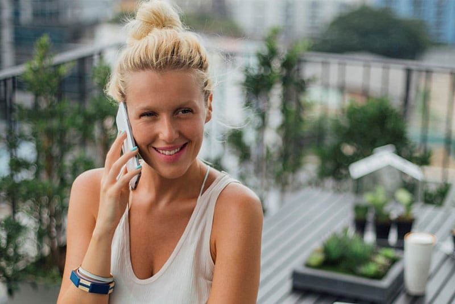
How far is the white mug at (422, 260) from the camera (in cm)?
227.7
